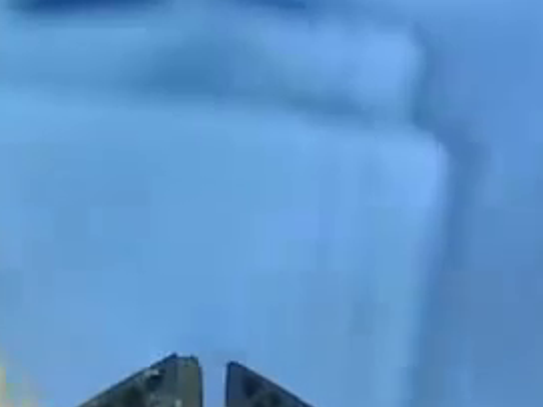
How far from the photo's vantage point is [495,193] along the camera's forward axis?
0.540ft

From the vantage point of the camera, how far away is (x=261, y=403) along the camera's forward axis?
0.401 feet

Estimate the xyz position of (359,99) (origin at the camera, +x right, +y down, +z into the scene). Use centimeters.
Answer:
(1.4, -1.7, 14.9)

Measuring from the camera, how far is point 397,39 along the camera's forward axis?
15.2cm

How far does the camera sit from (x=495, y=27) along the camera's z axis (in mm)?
154

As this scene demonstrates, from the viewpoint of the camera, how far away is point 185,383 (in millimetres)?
126

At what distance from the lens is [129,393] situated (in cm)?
12.2

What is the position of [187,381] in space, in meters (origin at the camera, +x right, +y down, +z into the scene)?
(-0.012, 0.025, 0.127)

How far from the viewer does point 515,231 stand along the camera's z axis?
167 mm

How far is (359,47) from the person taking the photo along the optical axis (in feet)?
0.49

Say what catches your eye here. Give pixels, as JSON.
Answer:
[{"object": "blue shirt", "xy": [209, 159]}]
